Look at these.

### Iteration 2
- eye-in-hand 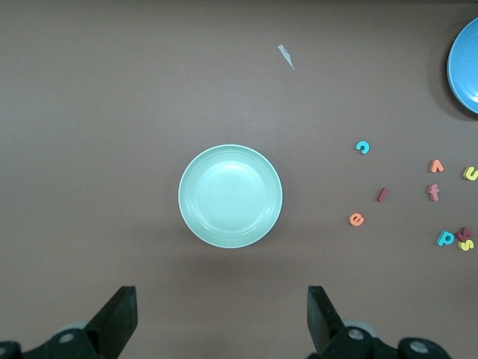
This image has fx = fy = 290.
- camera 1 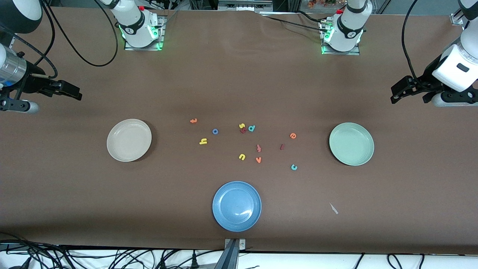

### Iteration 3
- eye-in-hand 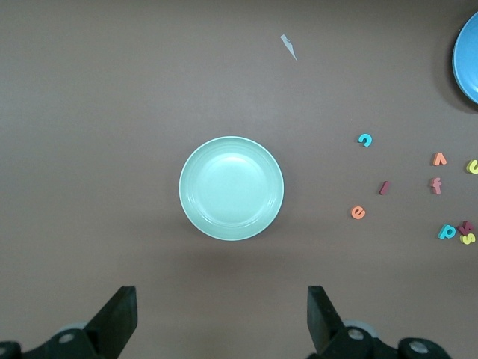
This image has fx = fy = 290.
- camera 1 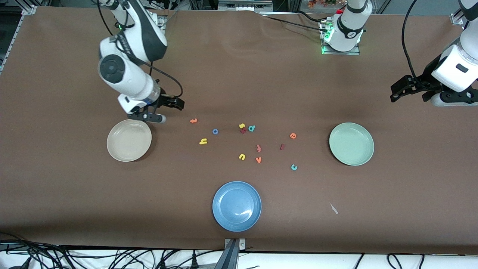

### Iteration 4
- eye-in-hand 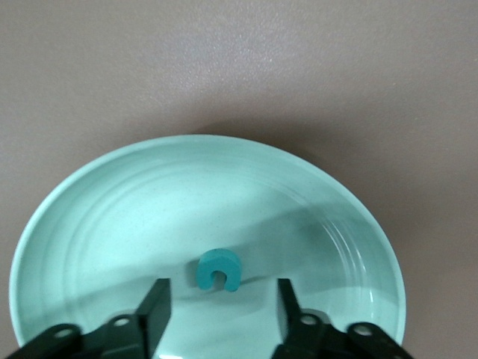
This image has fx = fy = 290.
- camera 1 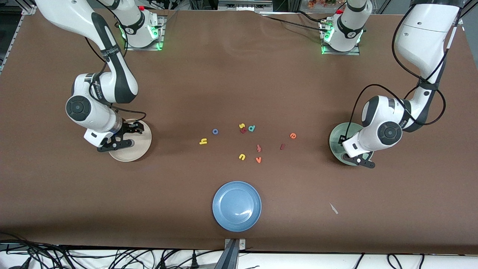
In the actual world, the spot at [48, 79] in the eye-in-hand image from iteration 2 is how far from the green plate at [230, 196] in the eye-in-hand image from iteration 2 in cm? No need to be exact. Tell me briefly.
42 cm
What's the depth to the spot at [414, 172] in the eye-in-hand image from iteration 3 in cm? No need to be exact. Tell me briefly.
Estimated at 57 cm.
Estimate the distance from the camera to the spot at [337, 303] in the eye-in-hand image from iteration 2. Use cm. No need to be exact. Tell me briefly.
About 59 cm from the camera.
